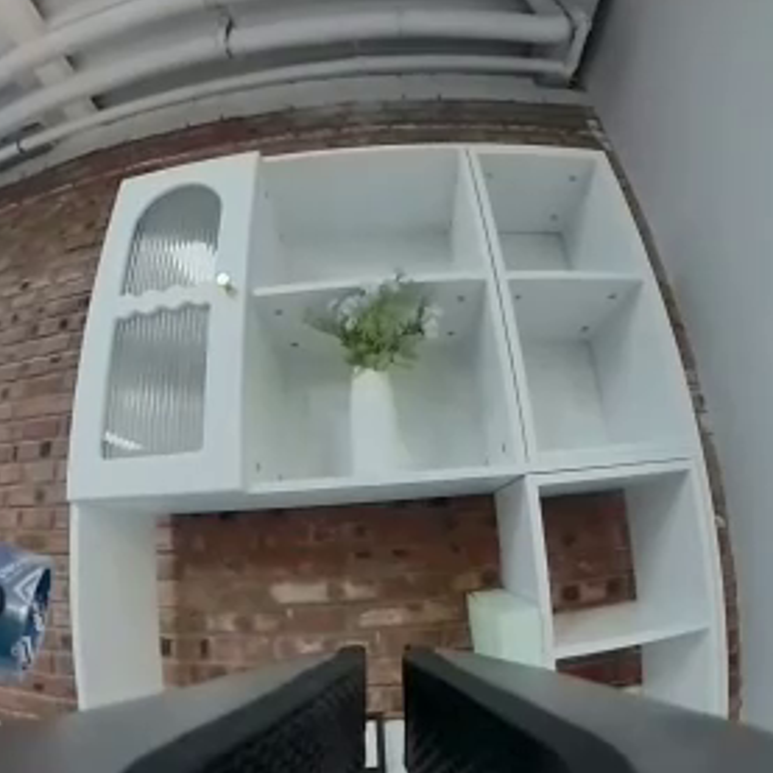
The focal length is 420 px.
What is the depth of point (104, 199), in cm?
115.7
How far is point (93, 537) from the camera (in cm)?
62.3
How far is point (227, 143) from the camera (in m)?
1.19
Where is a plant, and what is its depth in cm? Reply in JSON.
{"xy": [383, 327], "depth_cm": 63.5}
